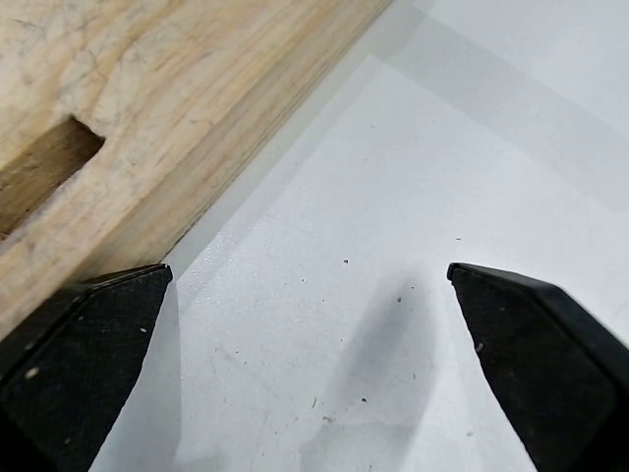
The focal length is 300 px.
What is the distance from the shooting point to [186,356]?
0.10 meters

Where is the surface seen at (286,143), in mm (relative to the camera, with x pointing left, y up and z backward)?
(11, 46, -124)

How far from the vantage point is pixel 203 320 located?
0.10m

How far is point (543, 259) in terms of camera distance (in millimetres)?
119

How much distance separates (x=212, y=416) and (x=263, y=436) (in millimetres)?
17

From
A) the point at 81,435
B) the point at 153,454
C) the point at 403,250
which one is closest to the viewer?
the point at 81,435

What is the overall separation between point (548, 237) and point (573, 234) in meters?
0.01

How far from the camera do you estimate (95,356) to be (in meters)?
0.07

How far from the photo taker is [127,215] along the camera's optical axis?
7.2 centimetres

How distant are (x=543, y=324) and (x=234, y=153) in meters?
0.10

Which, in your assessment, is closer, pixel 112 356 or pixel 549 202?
pixel 112 356

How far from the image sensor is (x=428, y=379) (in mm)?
103

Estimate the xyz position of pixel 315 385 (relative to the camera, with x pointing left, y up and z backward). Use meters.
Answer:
(-0.001, -0.044, -0.100)

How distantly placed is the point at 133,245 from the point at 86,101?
3.8cm

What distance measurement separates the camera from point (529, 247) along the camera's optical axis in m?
0.12

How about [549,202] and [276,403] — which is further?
[549,202]

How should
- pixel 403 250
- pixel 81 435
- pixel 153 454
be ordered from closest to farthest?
pixel 81 435 < pixel 153 454 < pixel 403 250

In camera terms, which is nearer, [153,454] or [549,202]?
[153,454]

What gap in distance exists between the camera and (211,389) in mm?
97

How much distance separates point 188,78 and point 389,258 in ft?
0.28

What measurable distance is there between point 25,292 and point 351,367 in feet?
0.30

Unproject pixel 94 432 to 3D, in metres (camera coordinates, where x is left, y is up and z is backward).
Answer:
(0.048, -0.039, -0.065)

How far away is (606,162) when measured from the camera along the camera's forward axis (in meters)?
0.13
